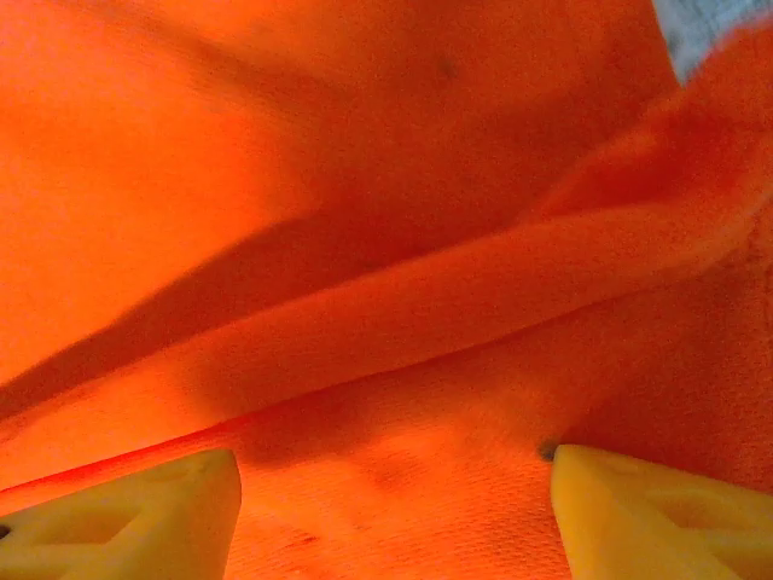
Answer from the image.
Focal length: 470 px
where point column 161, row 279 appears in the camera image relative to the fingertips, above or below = above
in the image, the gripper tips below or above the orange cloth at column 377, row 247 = below
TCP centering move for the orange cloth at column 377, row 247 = 4 mm to the left and 36 mm up
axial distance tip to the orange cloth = 30 mm
